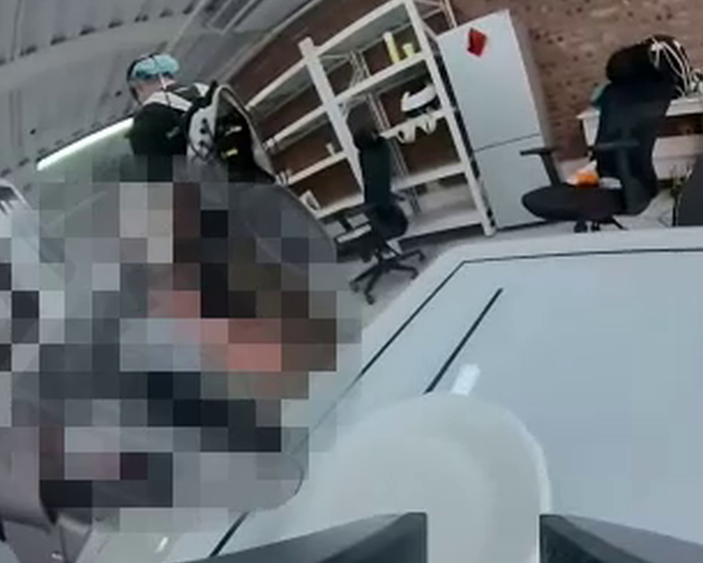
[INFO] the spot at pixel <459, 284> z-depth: 35.0 cm
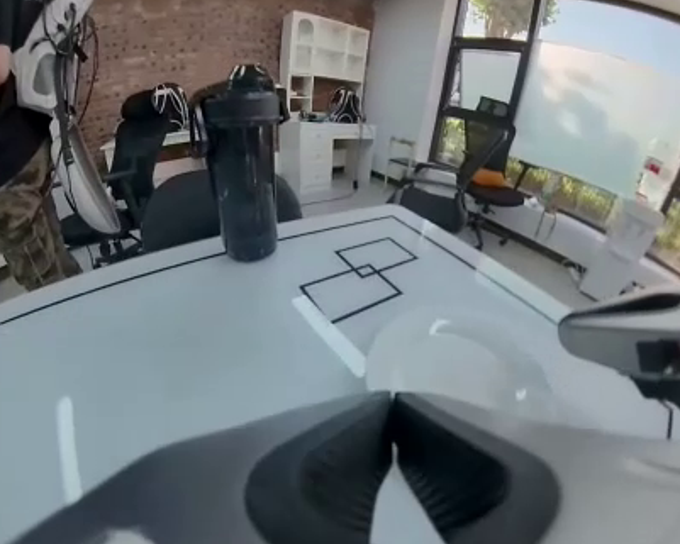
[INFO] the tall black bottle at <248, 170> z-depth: 25.5 cm
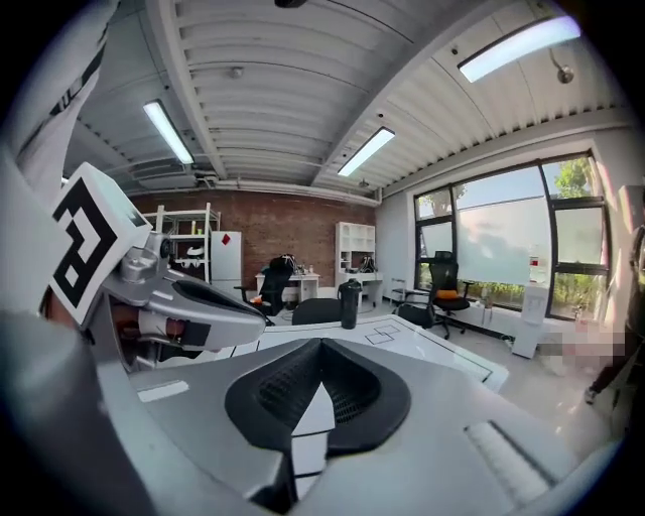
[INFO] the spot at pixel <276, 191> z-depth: 303.1 cm
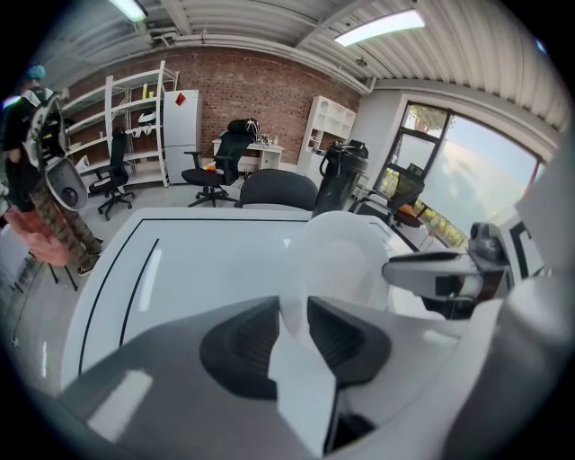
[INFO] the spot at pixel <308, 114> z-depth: 239.9 cm
